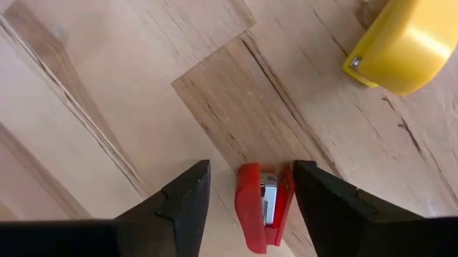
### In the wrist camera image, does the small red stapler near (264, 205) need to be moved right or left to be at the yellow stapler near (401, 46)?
Right.

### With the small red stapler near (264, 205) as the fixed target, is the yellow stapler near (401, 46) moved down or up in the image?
Down.

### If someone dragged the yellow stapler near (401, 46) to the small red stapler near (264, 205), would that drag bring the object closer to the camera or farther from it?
Farther.

